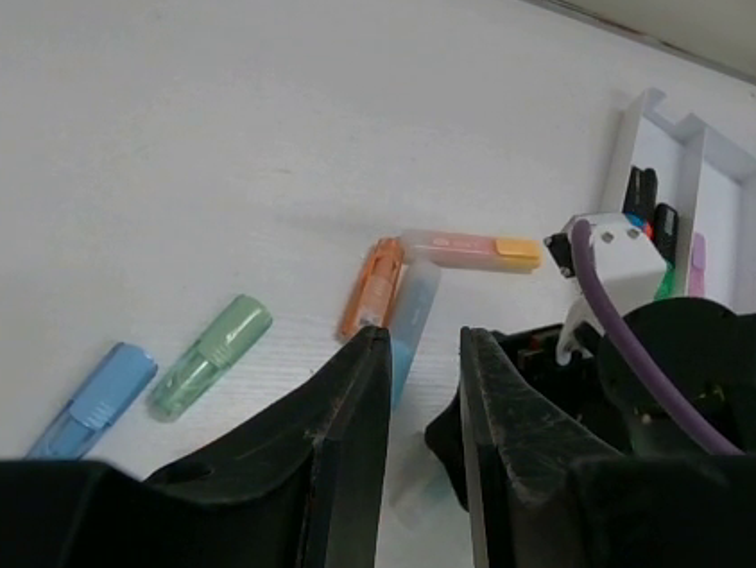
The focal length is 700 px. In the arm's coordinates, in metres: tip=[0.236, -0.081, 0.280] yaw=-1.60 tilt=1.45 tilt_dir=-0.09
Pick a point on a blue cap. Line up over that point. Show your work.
Blue cap: at (126, 371)
Where the gripper would land: (204, 542)
Gap right in the image ≈ -0.056 m
Gap up in the image ≈ 0.079 m
Image right, in the arm's axes = (cos(yaw), sin(yaw)) = (cos(-1.60), sin(-1.60)) = (-0.029, -1.000)
Image up, in the arm's axes = (-sin(yaw), cos(yaw)) = (1.000, -0.029)
Move = gap right × image right + gap up × image up = -0.056 × (-0.029, -1.000) + 0.079 × (1.000, -0.029) = (0.081, 0.054) m
New position = tip + move = (0.236, -0.081) + (0.081, 0.054) = (0.317, -0.027) m
Distance to move = √(0.081² + 0.054²) = 0.097 m
Already lined up (within 0.02 m)? 0.097 ≥ 0.02, so no
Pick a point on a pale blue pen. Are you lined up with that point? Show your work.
Pale blue pen: at (420, 282)
Where the gripper would land: (204, 542)
Gap right in the image ≈ 0.115 m
Gap up in the image ≈ 0.179 m
Image right, in the arm's axes = (cos(yaw), sin(yaw)) = (cos(-1.60), sin(-1.60)) = (-0.029, -1.000)
Image up, in the arm's axes = (-sin(yaw), cos(yaw)) = (1.000, -0.029)
Move = gap right × image right + gap up × image up = 0.115 × (-0.029, -1.000) + 0.179 × (1.000, -0.029) = (0.176, -0.120) m
New position = tip + move = (0.236, -0.081) + (0.176, -0.120) = (0.412, -0.201) m
Distance to move = √(0.176² + (-0.120)²) = 0.213 m
Lined up (within 0.02 m)? 0.213 ≥ 0.02, so no
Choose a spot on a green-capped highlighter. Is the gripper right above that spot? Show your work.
Green-capped highlighter: at (240, 325)
Where the gripper would land: (204, 542)
Gap right in the image ≈ -0.001 m
Gap up in the image ≈ 0.119 m
Image right, in the arm's axes = (cos(yaw), sin(yaw)) = (cos(-1.60), sin(-1.60)) = (-0.029, -1.000)
Image up, in the arm's axes = (-sin(yaw), cos(yaw)) = (1.000, -0.029)
Move = gap right × image right + gap up × image up = -0.001 × (-0.029, -1.000) + 0.119 × (1.000, -0.029) = (0.119, -0.002) m
New position = tip + move = (0.236, -0.081) + (0.119, -0.002) = (0.355, -0.083) m
Distance to move = √(0.119² + (-0.002)²) = 0.119 m
Lined up (within 0.02 m)? 0.119 ≥ 0.02, so no
